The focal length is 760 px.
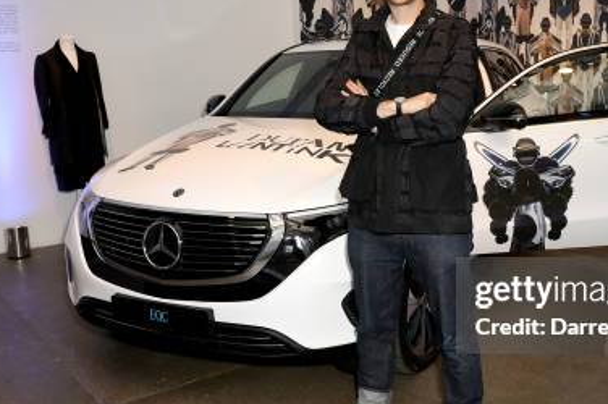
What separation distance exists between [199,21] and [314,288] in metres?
4.12

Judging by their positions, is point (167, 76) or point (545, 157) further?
point (167, 76)

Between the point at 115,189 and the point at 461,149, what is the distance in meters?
1.58

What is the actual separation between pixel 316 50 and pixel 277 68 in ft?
0.84

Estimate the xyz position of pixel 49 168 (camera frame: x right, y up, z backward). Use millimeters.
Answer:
(-1897, 249, -5868)

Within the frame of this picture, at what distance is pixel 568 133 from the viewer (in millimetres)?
3695

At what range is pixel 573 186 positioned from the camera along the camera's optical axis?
3.75m

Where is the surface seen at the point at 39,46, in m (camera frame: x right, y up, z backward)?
(-1.90, 1.13, -5.66)

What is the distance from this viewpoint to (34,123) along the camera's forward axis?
5717 millimetres

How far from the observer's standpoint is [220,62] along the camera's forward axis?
21.3 feet

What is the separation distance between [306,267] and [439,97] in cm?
85

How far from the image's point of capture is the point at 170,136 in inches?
159

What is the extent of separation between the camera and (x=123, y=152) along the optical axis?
6.14 metres

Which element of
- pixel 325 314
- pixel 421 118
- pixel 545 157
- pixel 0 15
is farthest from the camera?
pixel 0 15

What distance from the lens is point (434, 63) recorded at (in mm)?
2294

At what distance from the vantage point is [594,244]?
12.8 ft

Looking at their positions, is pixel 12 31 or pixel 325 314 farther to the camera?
pixel 12 31

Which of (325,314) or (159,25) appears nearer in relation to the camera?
(325,314)

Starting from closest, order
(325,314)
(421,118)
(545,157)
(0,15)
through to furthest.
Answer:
1. (421,118)
2. (325,314)
3. (545,157)
4. (0,15)

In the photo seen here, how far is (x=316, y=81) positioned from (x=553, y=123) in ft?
4.26

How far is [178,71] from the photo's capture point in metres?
6.29

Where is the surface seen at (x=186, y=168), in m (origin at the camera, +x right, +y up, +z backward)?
(-0.50, 0.14, -3.29)

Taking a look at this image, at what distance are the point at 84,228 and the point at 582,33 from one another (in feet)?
16.8
